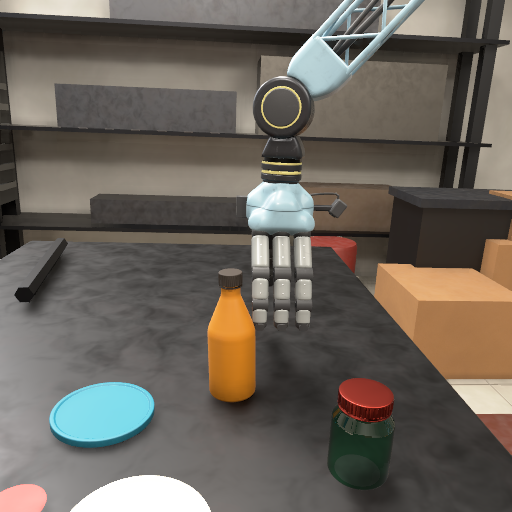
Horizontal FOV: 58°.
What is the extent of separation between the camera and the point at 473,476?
0.52 m

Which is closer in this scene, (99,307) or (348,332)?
(348,332)

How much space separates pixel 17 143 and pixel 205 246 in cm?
266.5

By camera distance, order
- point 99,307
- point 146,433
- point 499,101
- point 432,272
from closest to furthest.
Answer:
1. point 146,433
2. point 99,307
3. point 432,272
4. point 499,101

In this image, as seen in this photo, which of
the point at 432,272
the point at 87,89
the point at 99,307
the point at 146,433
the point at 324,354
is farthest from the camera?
the point at 87,89

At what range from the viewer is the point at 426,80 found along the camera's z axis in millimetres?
3091

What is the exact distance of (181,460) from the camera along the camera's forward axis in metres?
0.53

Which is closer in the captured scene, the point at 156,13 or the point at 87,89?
the point at 156,13

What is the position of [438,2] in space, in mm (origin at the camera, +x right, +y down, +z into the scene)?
(1318, -1830, 3332)

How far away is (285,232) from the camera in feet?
2.15

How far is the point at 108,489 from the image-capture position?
41.0 cm

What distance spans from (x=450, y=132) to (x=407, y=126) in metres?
0.53

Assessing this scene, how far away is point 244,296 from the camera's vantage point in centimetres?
103.1

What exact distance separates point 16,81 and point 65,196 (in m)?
0.86

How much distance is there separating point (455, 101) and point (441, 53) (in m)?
0.38

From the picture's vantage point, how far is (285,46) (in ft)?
10.97

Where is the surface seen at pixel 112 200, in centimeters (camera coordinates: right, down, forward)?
(-99.9, -38.6, 321.1)

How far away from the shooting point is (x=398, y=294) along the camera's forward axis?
243.0 cm

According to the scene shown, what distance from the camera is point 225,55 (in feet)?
10.94

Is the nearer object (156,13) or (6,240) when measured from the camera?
(156,13)

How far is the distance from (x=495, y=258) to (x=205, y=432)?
2.47 metres

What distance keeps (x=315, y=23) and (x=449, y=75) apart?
3.959 ft

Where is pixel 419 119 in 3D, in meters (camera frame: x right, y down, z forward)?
(1.119, -0.934, 3.159)
